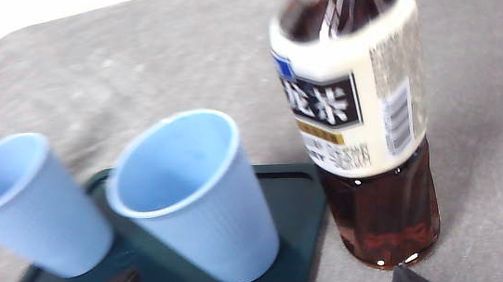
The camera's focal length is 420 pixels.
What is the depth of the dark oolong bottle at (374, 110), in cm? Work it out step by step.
Real size ≈ 5.2 cm
Opposite edges: (296, 119), (423, 105)
Apparent size = sqrt((423 - 296)^2 + (119 - 105)^2) = 128 px
Distance from the camera = focal length * real size / apparent size = 420 * 5.2 / 128 = 17.1 cm
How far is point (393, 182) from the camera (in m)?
0.193
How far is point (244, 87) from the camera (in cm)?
45.7
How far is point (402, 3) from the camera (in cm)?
14.9
